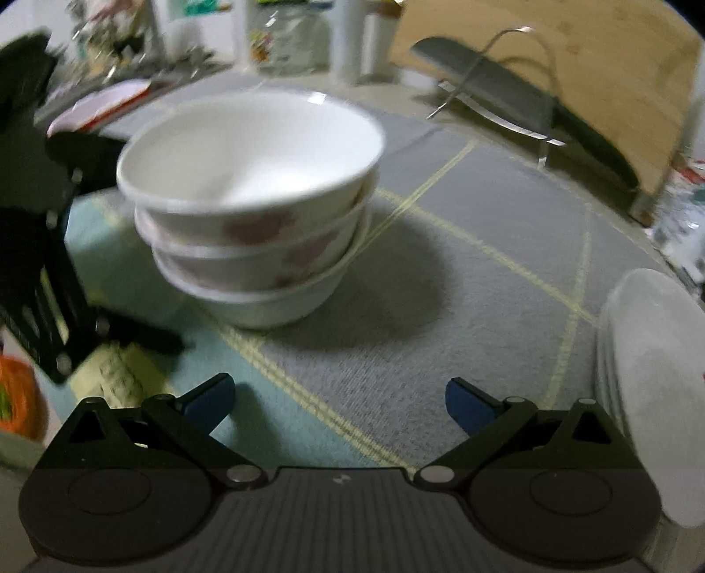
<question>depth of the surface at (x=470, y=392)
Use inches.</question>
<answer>Depth: 4.7 inches.</answer>
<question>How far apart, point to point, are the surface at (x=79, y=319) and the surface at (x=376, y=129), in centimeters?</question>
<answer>~15.1 centimeters</answer>
